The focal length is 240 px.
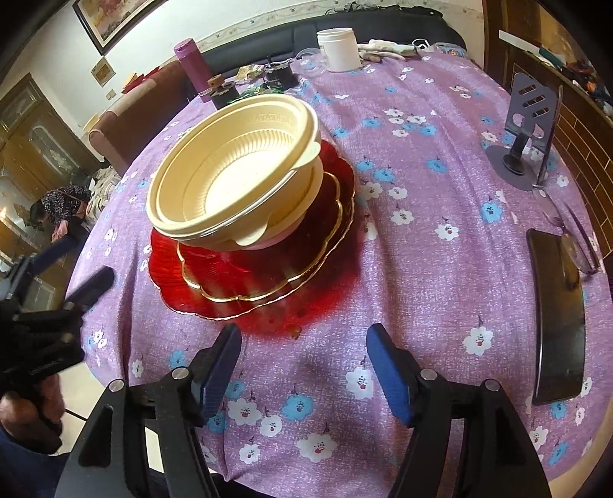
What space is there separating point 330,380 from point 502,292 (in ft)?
0.505

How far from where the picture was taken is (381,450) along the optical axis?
0.341 ft

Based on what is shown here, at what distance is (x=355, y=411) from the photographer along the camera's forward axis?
0.135 m

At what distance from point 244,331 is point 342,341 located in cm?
8.1

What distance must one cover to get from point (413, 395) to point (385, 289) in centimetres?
9.0

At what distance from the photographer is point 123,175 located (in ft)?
3.793

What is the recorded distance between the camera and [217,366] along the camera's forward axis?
0.269 ft

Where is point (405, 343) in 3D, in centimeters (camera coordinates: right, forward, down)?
(7.3, 15.0, 5.7)

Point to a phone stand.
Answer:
(521, 142)

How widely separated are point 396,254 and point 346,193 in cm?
6.5

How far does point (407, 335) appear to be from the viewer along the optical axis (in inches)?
6.00

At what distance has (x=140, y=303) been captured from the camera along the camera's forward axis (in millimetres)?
229

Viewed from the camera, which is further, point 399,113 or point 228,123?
point 399,113

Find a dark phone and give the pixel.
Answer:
(559, 322)

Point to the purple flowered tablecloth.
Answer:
[422, 268]

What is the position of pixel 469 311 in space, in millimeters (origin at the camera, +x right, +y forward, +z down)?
(128, 146, 36)

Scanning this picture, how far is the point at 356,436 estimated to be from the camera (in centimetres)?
12.5

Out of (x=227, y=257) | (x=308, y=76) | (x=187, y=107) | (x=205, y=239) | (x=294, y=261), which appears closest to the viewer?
(x=205, y=239)

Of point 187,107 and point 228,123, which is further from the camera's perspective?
point 187,107

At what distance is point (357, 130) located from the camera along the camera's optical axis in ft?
0.896
